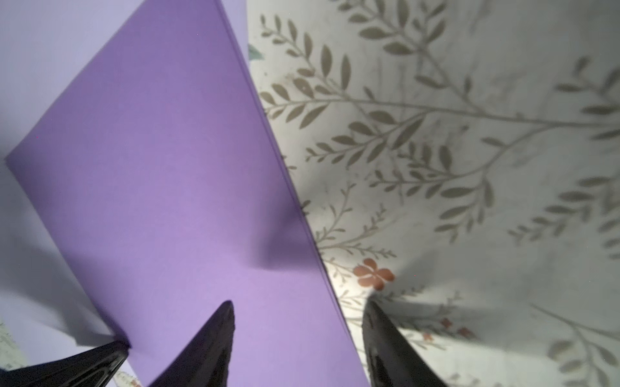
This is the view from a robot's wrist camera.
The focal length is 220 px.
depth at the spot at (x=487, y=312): 0.08 meters
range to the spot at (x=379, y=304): 0.09 meters
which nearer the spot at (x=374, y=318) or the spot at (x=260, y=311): the spot at (x=374, y=318)
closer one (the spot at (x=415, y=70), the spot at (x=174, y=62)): the spot at (x=415, y=70)
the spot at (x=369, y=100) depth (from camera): 0.07 meters
